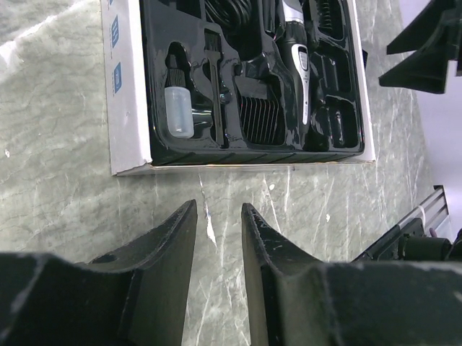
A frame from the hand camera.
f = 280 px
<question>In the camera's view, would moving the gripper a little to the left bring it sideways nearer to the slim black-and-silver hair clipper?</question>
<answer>No.</answer>
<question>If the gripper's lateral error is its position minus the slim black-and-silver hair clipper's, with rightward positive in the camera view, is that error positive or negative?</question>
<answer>Negative.</answer>
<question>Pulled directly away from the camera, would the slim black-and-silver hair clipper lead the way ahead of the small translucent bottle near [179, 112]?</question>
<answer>Yes.</answer>
